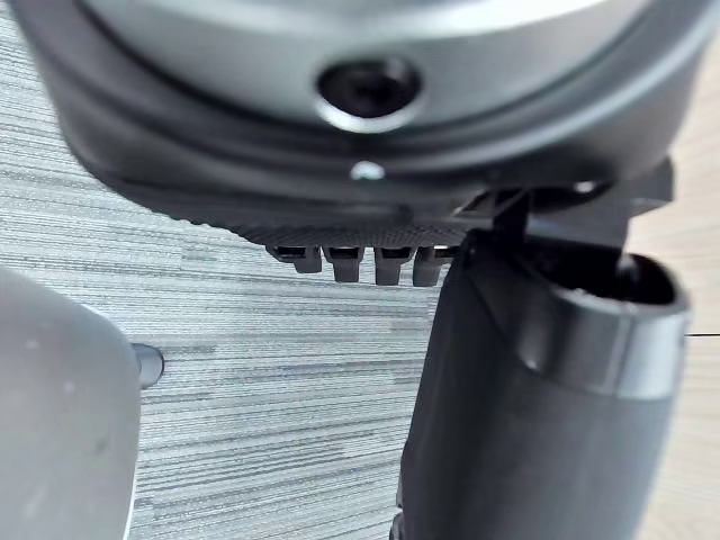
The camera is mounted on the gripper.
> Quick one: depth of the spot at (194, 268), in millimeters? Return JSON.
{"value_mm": 527}
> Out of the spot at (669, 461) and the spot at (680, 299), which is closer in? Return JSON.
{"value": "spot at (680, 299)"}
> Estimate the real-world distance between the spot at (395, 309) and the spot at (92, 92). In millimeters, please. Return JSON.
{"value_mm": 647}
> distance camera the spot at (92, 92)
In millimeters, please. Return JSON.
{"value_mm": 40}
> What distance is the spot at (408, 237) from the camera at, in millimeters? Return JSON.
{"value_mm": 79}
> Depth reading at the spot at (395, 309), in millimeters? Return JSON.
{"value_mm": 679}
